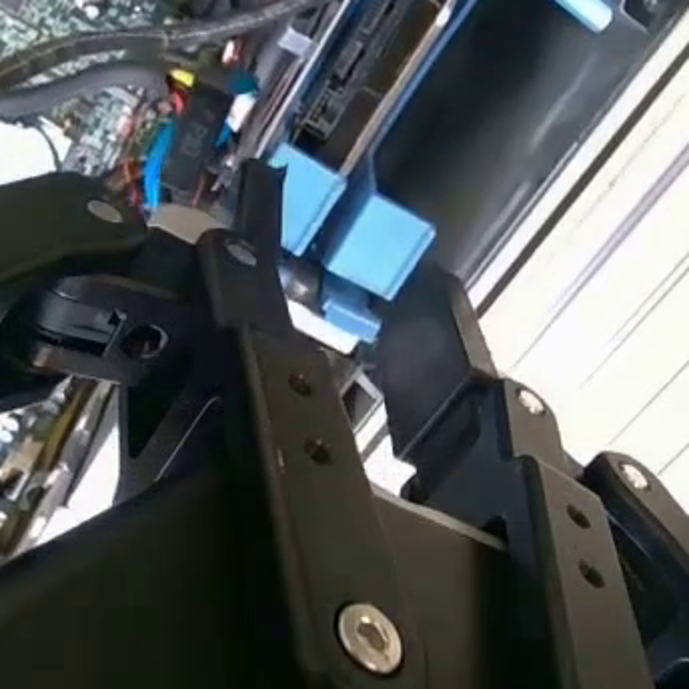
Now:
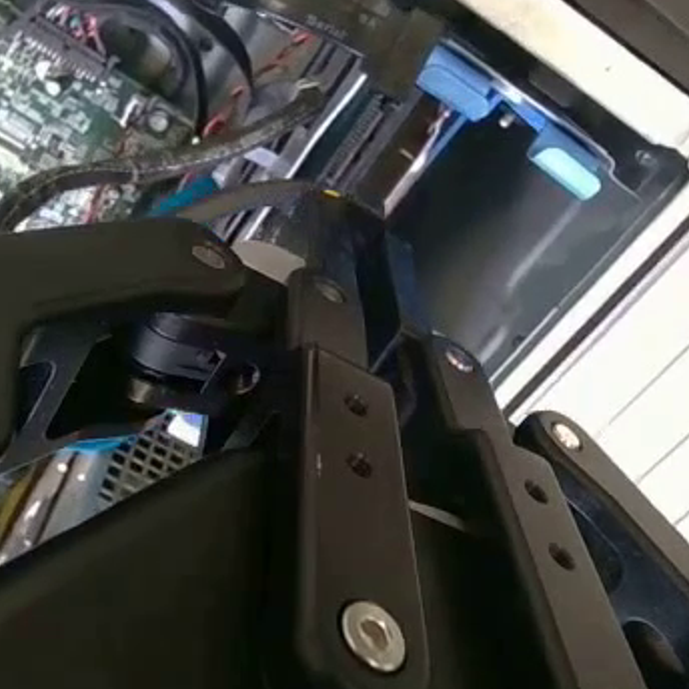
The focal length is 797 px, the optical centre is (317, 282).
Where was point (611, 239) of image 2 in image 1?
[625, 71]
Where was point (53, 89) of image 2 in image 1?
[91, 14]
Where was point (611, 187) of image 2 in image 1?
[622, 21]
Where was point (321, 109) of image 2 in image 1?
out of view
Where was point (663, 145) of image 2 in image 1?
out of view
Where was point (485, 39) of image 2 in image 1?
out of view
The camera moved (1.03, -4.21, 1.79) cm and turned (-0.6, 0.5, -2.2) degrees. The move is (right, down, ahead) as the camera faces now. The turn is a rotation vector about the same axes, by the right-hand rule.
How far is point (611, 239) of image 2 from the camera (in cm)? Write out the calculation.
Same point in image 1: (625, 71)
Lens distortion: small
With the camera's turn undone = (625, 71) rotated by (0.6, -0.5, 2.2) degrees = (626, 75)
Parallax in y = 75 - 239 = -164 px
Pixels from centre = 75 - 282 = -207 px
Depth = (focal length * move down - pixels from centre * move ahead) / parallax = (797 * (-4.21) - (-207) * 1.79) / (-164) = (-3355.37 - (-370.53)) / (-164) = -2984.84 / (-164) = 18.2 cm
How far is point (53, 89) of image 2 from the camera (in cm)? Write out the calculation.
Same point in image 1: (91, 14)
Lens distortion: small
With the camera's turn undone = (91, 14) rotated by (0.6, -0.5, 2.2) degrees = (93, -5)
Parallax in y = -5 - 89 = -94 px
Pixels from centre = -5 - 282 = -287 px
Depth = (focal length * move down - pixels from centre * move ahead) / parallax = (797 * (-4.21) - (-287) * 1.79) / (-94) = (-3355.37 - (-513.73)) / (-94) = -2841.64 / (-94) = 30.2 cm
